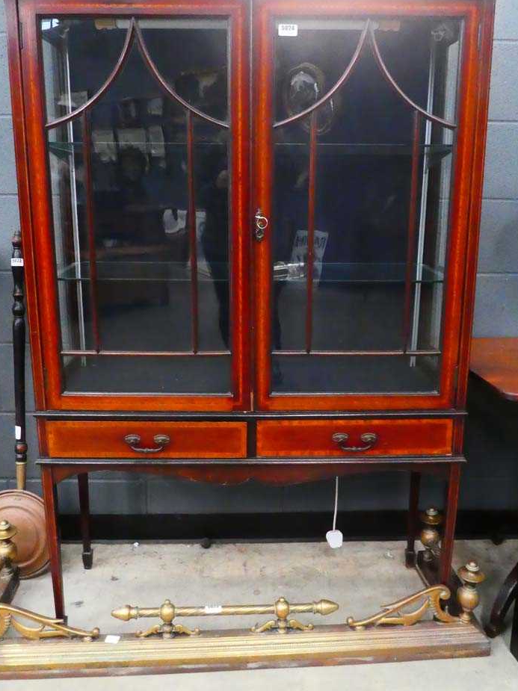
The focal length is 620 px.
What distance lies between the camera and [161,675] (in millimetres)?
1627

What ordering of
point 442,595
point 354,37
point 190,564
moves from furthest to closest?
point 190,564
point 442,595
point 354,37

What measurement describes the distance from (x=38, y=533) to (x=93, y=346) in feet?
2.47

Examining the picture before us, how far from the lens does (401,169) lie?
5.01 feet

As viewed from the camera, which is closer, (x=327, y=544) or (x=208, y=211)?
(x=208, y=211)

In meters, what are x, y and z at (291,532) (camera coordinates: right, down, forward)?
(0.12, 0.67, 2.22)

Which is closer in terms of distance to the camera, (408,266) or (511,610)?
(408,266)

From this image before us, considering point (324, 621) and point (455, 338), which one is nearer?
point (455, 338)

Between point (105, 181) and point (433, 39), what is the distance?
855 mm

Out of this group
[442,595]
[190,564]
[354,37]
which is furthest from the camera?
[190,564]

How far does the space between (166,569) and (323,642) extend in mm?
628

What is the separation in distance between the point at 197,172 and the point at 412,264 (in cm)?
59

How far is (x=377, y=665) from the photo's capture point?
1663 mm

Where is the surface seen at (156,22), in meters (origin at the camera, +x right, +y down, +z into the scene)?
(-0.24, -0.74, 1.39)

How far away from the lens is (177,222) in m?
1.53

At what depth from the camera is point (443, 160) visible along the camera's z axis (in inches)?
57.7

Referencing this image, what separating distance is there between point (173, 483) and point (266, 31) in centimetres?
147

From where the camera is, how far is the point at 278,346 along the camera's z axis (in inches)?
61.1

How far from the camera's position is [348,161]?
154 centimetres

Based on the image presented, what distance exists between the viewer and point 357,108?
4.87ft

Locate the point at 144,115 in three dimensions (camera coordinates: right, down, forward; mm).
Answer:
(-277, -558, 1475)

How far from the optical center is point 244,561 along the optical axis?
2.10m

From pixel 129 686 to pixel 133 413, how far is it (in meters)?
0.69
